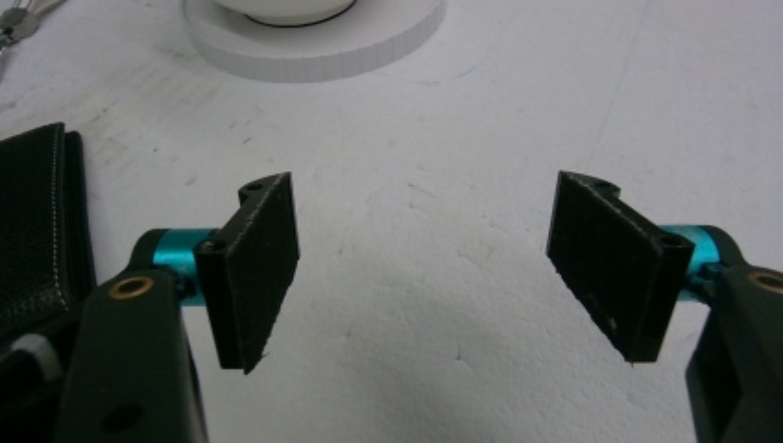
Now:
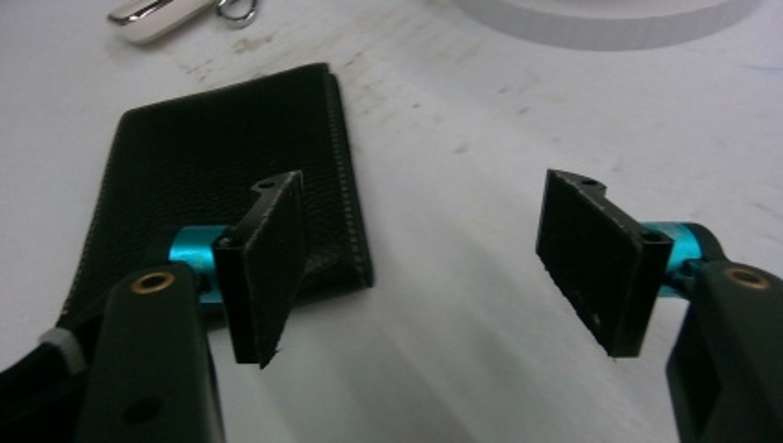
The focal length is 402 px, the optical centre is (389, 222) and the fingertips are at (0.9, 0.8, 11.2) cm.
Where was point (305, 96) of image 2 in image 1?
[34, 155]
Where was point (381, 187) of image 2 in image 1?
[114, 226]
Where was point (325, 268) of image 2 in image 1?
[29, 307]
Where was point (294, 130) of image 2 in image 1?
[16, 189]
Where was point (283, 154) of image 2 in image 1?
[8, 209]
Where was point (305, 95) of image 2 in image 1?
[34, 153]
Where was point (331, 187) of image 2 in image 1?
[43, 235]
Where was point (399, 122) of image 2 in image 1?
[138, 166]
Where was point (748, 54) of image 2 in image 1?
[419, 73]
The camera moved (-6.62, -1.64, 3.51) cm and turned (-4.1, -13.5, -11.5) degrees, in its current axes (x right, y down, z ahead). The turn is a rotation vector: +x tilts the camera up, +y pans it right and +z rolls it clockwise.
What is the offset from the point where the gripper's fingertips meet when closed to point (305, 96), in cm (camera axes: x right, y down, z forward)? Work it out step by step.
In image 1: (34, 155)
Lens distortion: small
With the camera's turn undone = (34, 155) rotated by (4.1, 13.5, 11.5) degrees = (190, 85)
Disparity in x = 190 - 305 = -115 px
Pixels from centre = 190 - 389 = -199 px
Depth = (focal length * move right - pixels from centre * move ahead) / disparity = (402 * (-6.62) - (-199) * 3.51) / (-115) = (-2661.24 - (-698.49)) / (-115) = -1962.75 / (-115) = 17.1 cm
Right of the camera = (x - centre x) * depth / focal length = (305 - 389) * 17.1 / 402 = -3.6 cm
Down from the camera = (y - centre y) * depth / focal length = (96 - 222) * 17.1 / 402 = -5.4 cm
From the fingertips = (right, down, depth) - fingertips = (-3.6, -5.4, 17.1) - (0.9, 0.8, 11.2) = (-4.5, -6.2, 5.9) cm
Between the fingers? no
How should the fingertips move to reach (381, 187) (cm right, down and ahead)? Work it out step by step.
In image 1: (114, 226)
Lens distortion: small
With the camera's turn undone = (114, 226) rotated by (4.1, 13.5, 11.5) degrees = (241, 158)
Disparity in x = 241 - 381 = -140 px
Pixels from centre = 241 - 389 = -148 px
Depth = (focal length * move right - pixels from centre * move ahead) / disparity = (402 * (-6.62) - (-148) * 3.51) / (-140) = (-2661.24 - (-519.48)) / (-140) = -2141.76 / (-140) = 15.3 cm
Right of the camera = (x - centre x) * depth / focal length = (381 - 389) * 15.3 / 402 = -0.3 cm
Down from the camera = (y - centre y) * depth / focal length = (187 - 222) * 15.3 / 402 = -1.3 cm
From the fingertips = (right, down, depth) - fingertips = (-0.3, -1.3, 15.3) - (0.9, 0.8, 11.2) = (-1.2, -2.1, 4.1) cm
Between the fingers? no
